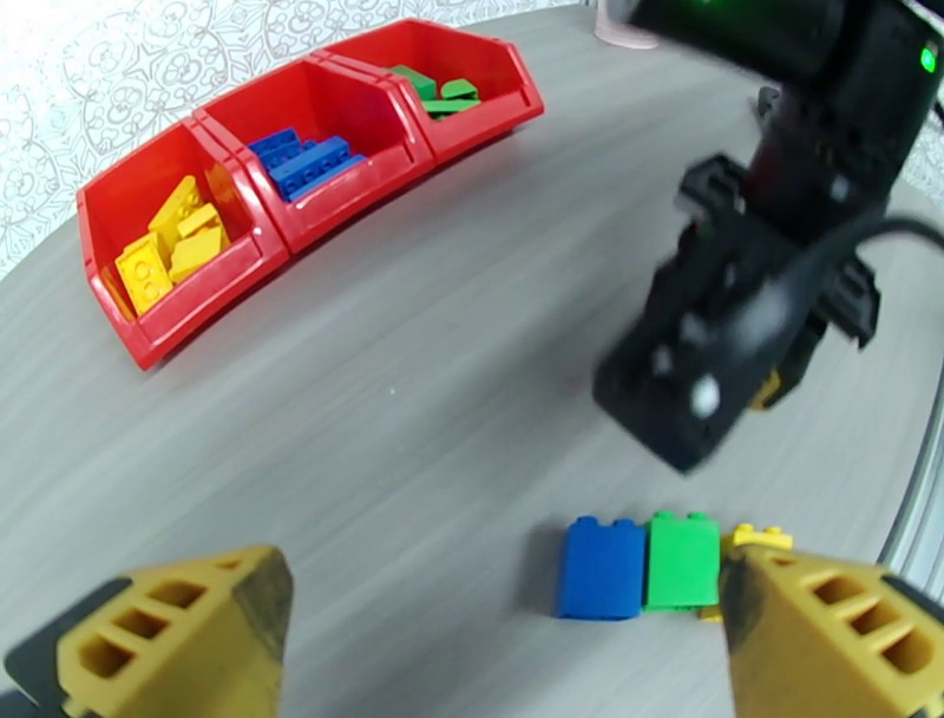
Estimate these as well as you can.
**Question:** If the camera faces along -z, as in OpenGL, which would have the smaller z coordinate, the blue lego at pixel x=604, y=556 or the yellow brick at pixel x=195, y=250?
**Answer:** the yellow brick

**Question:** From the camera's view, does the yellow brick at pixel x=195, y=250 add to the count of things on the gripper's right side?
**Answer:** no

**Question:** Answer false or true: the blue lego at pixel x=604, y=556 is to the right of the yellow brick at pixel x=195, y=250.
**Answer:** true

